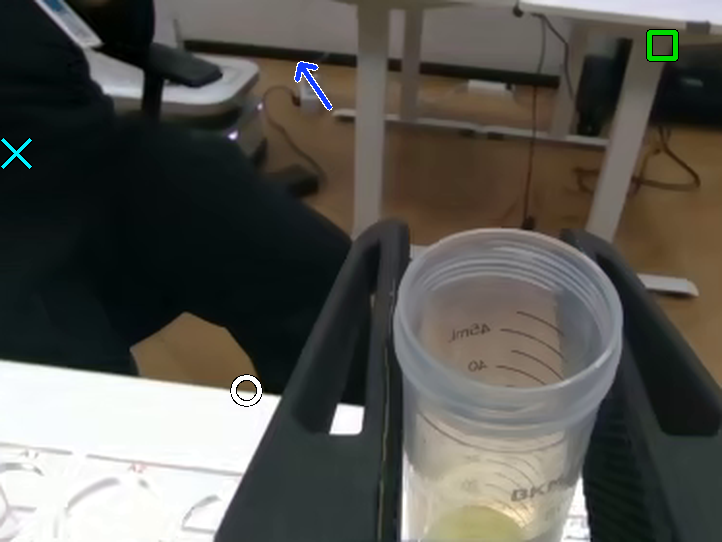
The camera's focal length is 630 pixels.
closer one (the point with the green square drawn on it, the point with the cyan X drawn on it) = point with the cyan X drawn on it
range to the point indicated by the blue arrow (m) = 3.09
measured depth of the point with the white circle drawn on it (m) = 1.34
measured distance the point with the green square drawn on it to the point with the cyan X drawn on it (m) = 1.18
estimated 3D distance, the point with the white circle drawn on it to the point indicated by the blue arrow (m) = 2.14
